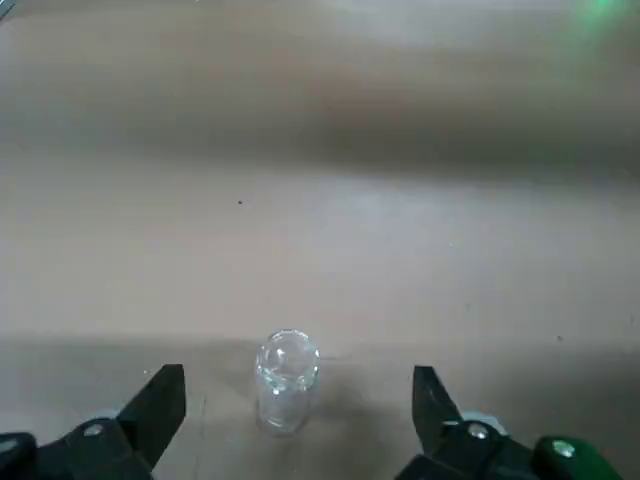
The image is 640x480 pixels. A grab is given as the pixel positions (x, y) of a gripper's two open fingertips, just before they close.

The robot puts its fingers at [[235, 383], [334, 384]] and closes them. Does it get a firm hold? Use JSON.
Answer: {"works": true}

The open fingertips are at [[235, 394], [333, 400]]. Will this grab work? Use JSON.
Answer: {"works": true}

